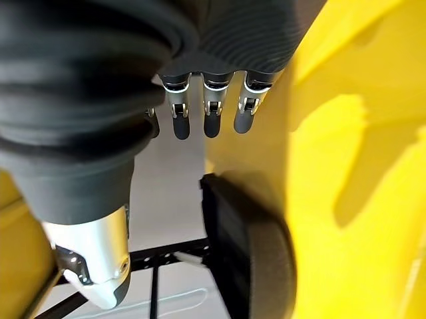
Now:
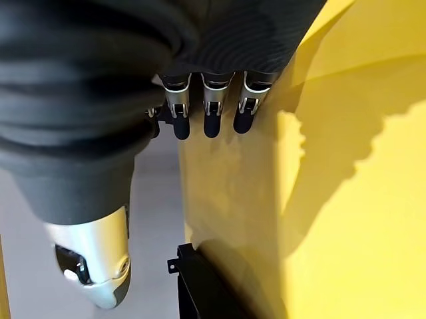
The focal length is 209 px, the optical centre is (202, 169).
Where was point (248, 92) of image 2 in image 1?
on the gripper
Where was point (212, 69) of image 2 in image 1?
on the gripper
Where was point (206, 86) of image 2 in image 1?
on the gripper
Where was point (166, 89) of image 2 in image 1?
on the gripper
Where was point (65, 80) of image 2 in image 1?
on the gripper
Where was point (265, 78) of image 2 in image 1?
on the gripper
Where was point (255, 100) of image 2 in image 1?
on the gripper
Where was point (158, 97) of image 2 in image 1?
on the gripper
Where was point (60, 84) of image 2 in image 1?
on the gripper
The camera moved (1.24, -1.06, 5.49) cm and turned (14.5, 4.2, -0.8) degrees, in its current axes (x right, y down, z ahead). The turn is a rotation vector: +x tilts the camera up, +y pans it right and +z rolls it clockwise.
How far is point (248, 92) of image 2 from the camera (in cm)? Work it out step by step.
Match in image 1: it moves with the camera, so can't triangulate
Depth by eye ~ 11.2 cm
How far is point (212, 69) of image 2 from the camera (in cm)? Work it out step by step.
Match in image 1: it moves with the camera, so can't triangulate
Depth by eye ~ 8.7 cm
